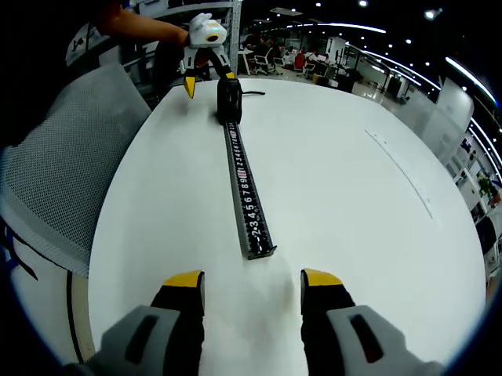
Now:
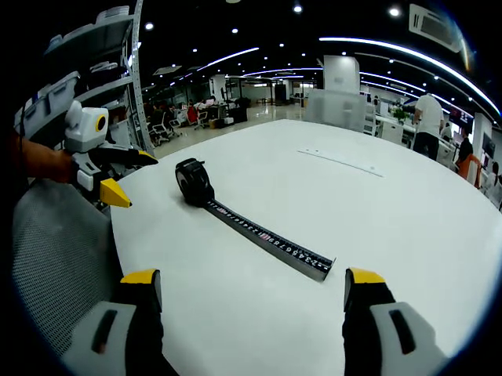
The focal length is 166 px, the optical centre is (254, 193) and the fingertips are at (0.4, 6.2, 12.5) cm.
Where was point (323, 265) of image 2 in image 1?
[259, 243]
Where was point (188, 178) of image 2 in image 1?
[224, 92]
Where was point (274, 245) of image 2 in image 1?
[238, 186]
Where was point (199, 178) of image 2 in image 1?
[228, 96]
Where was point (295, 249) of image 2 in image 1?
[253, 204]
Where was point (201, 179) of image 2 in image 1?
[229, 97]
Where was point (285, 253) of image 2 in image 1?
[240, 201]
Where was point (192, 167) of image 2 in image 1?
[233, 84]
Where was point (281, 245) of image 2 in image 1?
[245, 191]
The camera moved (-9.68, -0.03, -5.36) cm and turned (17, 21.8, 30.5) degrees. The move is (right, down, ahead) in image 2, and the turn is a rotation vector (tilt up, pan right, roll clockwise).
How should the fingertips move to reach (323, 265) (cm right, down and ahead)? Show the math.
Match in image 1: (259, 243)
Lens distortion: too large to triangulate
Estimated depth ≈ 17.9 cm
Right of the camera ≈ 8.5 cm
Down from the camera ≈ 9.0 cm
From the fingertips = (right, down, depth) − fingertips = (8.5, 9.0, 17.9) − (0.4, 6.2, 12.5) = (8.1, 2.8, 5.4) cm
Between the fingers? no
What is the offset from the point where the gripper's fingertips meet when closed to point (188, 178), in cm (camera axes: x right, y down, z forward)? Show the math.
Match in image 1: (224, 92)
Lens distortion: too large to triangulate
Estimated depth ≈ 29.3 cm
Right of the camera ≈ -12.3 cm
Down from the camera ≈ -2.9 cm
From the fingertips = (right, down, depth) − fingertips = (-12.3, -2.9, 29.3) − (0.4, 6.2, 12.5) = (-12.7, -9.1, 16.8) cm
Between the fingers? no
